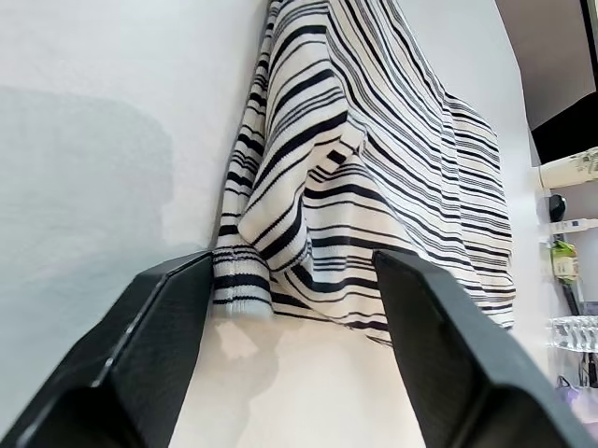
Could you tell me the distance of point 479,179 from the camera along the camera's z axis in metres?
0.275

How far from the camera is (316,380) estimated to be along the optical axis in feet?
0.406

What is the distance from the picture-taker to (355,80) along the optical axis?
0.154 metres

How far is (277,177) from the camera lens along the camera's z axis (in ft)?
0.311

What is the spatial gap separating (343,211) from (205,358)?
74 mm

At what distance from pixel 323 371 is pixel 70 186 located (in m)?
0.115

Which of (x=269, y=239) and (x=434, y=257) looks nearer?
(x=269, y=239)

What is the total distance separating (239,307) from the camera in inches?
3.70

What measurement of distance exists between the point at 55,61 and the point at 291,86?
0.070 meters

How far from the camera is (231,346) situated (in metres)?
0.100

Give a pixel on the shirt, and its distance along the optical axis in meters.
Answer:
(279,233), 0.096 meters

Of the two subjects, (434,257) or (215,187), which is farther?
(434,257)

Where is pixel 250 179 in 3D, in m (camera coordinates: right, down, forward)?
(-0.018, -0.023, 0.108)

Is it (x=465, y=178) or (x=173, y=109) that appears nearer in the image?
(x=173, y=109)

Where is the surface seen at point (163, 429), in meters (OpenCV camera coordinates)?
(-0.032, 0.045, 0.067)

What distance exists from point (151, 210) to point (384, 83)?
0.159 metres

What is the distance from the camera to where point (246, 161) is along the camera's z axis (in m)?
0.108

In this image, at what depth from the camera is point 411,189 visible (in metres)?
0.189
